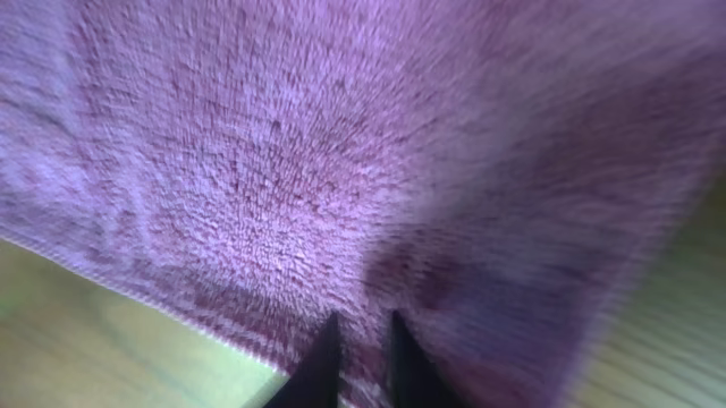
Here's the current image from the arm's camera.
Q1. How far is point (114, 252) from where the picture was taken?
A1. It's about 12.3cm away.

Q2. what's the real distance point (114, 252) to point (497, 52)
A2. Roughly 13.0cm in a straight line.

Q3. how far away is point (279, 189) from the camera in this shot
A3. Maybe 9.8cm.

